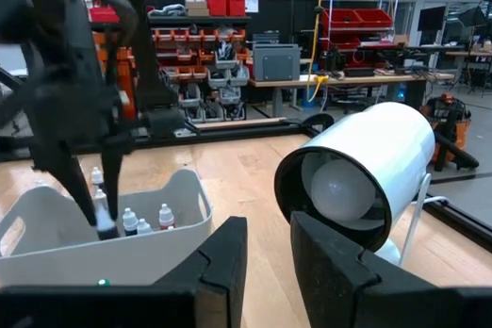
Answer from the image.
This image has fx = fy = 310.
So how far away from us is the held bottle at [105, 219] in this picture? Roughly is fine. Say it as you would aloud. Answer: Two hundred ninety-two millimetres.
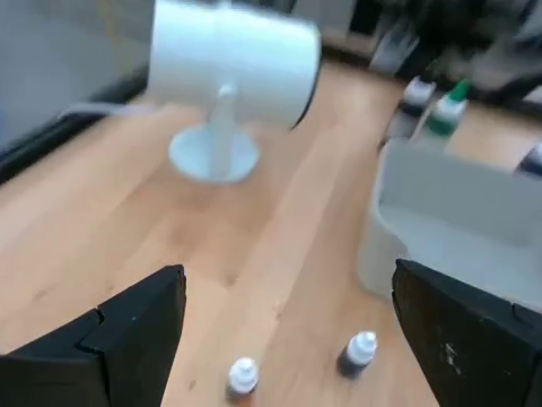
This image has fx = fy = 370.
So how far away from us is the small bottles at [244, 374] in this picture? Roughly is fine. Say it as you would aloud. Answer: Two hundred thirty-one millimetres.
